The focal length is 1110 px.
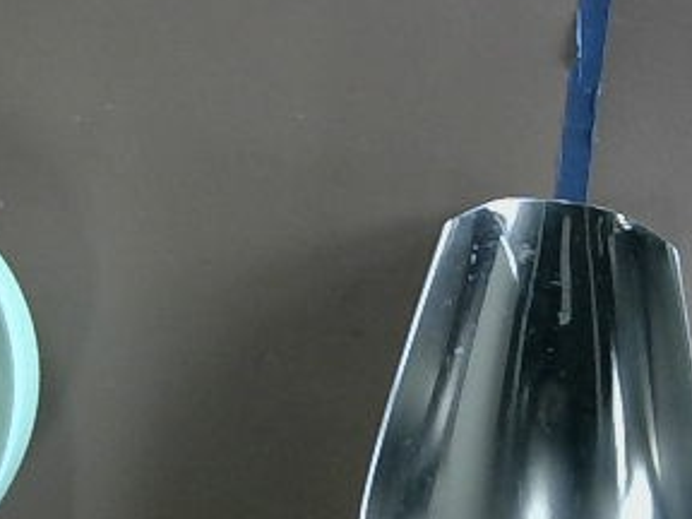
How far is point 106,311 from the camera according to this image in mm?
373

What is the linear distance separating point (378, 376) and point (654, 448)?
0.09 metres

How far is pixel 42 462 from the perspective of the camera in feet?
1.23

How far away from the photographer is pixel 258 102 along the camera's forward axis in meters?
0.37

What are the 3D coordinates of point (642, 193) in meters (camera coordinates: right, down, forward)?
(0.094, -0.021, 0.346)

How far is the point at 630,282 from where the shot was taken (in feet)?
1.07

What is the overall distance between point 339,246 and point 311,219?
13 mm

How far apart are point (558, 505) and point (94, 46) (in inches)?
8.28

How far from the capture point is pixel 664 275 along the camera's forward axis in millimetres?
329

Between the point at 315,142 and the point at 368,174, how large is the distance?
2.0 centimetres

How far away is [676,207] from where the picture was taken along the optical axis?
345 mm

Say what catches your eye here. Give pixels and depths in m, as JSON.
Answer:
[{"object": "polished steel scoop", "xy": [539, 476], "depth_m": 0.314}]

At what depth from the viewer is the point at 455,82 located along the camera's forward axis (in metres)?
0.36

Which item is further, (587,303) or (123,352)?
(123,352)

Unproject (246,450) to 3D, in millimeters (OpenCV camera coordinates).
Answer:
(-32, 62, 364)

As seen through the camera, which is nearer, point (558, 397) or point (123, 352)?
point (558, 397)

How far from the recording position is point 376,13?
14.20 inches

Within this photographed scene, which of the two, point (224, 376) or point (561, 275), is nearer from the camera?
point (561, 275)
